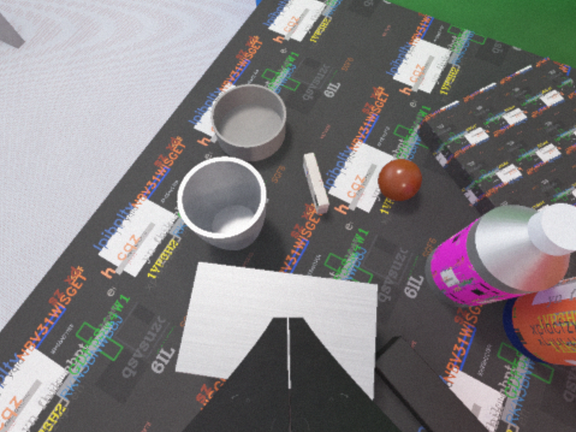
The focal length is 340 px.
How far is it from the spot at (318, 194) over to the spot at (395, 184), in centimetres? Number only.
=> 7.5
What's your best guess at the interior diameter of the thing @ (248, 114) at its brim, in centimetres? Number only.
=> 7.7
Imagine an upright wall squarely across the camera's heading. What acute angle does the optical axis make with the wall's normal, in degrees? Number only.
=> 68
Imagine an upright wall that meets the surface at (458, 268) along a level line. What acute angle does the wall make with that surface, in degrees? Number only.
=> 0
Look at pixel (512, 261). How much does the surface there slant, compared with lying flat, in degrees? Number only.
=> 55
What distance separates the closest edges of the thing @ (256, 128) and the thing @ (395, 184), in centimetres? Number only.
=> 11.2
